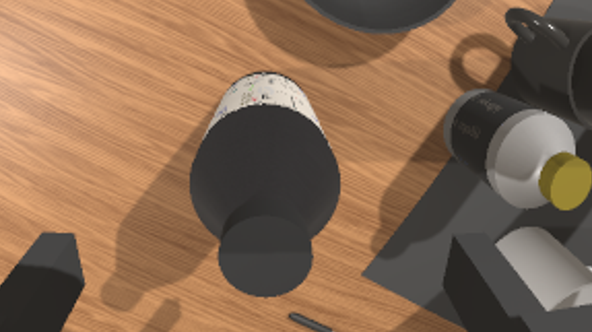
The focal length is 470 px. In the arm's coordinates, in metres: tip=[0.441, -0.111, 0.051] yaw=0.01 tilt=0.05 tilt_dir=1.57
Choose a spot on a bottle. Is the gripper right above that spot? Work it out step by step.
Bottle: pixel (269, 170)
Spot straight below the gripper: (263, 232)
Error right in the image: about 0.002 m
Error up in the image: about 0.009 m
Image right, in the arm's axes = (cos(yaw), sin(yaw)) = (cos(0.01), sin(0.01)) = (1.000, 0.010)
Image up, in the arm's axes = (-sin(yaw), cos(yaw)) = (-0.010, 1.000)
Move = error right * image right + error up * image up = 0.002 * (1.000, 0.010) + 0.009 * (-0.010, 1.000) = (0.002, 0.009) m
New position = tip + move = (0.441, -0.111) + (0.002, 0.009) = (0.443, -0.102) m
Length of the move = sqrt(0.002^2 + 0.009^2) = 0.009 m
Lined up (within 0.02 m)? 0.009 < 0.02, so yes
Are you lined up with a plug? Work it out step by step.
Plug: pixel (314, 326)
Spot straight below the gripper: (263, 232)
Error right in the image: about 0.044 m
Error up in the image: about -0.191 m
Image right, in the arm's axes = (cos(yaw), sin(yaw)) = (cos(0.01), sin(0.01)) = (1.000, 0.010)
Image up, in the arm's axes = (-sin(yaw), cos(yaw)) = (-0.010, 1.000)
Move = error right * image right + error up * image up = 0.044 * (1.000, 0.010) + (-0.191) * (-0.010, 1.000) = (0.046, -0.191) m
New position = tip + move = (0.441, -0.111) + (0.046, -0.191) = (0.487, -0.302) m
Length of the move = sqrt(0.046^2 + (-0.191)^2) = 0.196 m
Lined up (within 0.02 m)? 0.196 >= 0.02, so no
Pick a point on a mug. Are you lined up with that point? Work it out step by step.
Mug: pixel (557, 273)
Spot straight below the gripper: (263, 232)
Error right in the image: about 0.220 m
Error up in the image: about -0.107 m
Image right, in the arm's axes = (cos(yaw), sin(yaw)) = (cos(0.01), sin(0.01)) = (1.000, 0.010)
Image up, in the arm's axes = (-sin(yaw), cos(yaw)) = (-0.010, 1.000)
Move = error right * image right + error up * image up = 0.220 * (1.000, 0.010) + (-0.107) * (-0.010, 1.000) = (0.221, -0.105) m
New position = tip + move = (0.441, -0.111) + (0.221, -0.105) = (0.662, -0.216) m
Length of the move = sqrt(0.221^2 + (-0.105)^2) = 0.245 m
Lined up (within 0.02 m)? 0.245 >= 0.02, so no
